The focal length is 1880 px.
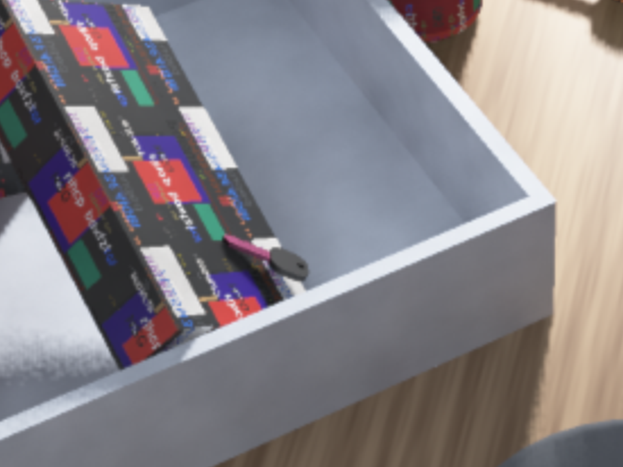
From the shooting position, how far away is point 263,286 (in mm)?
833

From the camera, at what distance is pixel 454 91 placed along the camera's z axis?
0.876 metres

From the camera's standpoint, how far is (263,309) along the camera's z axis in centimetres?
82.3

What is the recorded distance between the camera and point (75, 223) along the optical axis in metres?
0.807

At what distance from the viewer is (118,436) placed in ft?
2.589

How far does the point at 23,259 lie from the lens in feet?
3.032

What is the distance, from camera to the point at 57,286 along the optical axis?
91.0cm
